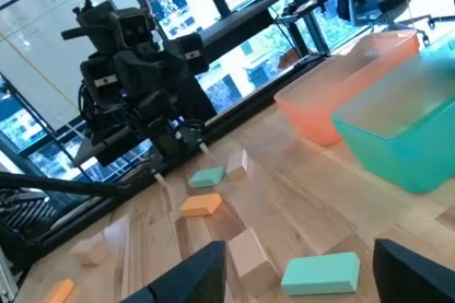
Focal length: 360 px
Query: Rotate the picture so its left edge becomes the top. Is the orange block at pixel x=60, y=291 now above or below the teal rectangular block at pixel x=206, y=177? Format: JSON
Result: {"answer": "above"}
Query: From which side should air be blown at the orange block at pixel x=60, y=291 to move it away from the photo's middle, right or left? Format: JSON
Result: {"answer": "right"}
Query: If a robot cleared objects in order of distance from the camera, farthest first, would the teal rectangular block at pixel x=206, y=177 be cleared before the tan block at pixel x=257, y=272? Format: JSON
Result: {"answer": "yes"}
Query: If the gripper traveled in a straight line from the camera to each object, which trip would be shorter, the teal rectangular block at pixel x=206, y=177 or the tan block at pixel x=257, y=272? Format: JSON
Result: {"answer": "the tan block"}
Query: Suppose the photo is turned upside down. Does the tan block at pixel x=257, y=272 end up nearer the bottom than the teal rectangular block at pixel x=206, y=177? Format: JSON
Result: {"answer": "no"}
